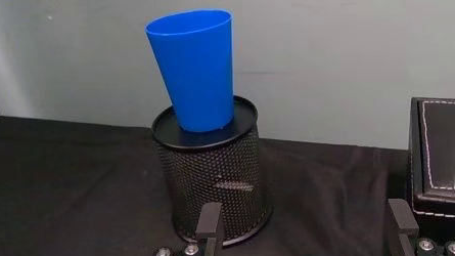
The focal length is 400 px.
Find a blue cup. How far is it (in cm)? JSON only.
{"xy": [189, 41], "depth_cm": 26.7}
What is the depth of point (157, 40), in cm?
27.2
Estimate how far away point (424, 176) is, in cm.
24.1
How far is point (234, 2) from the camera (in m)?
0.73
